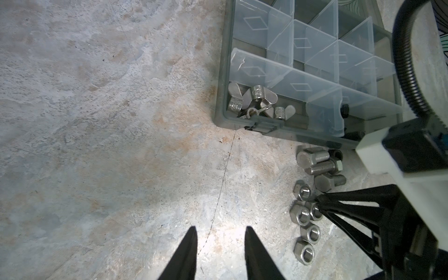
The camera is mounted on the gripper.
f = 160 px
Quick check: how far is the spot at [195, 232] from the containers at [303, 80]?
Approx. 0.198 m.
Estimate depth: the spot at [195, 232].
Approx. 0.089 m.
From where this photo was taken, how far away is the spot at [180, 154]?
Approx. 0.187 m.
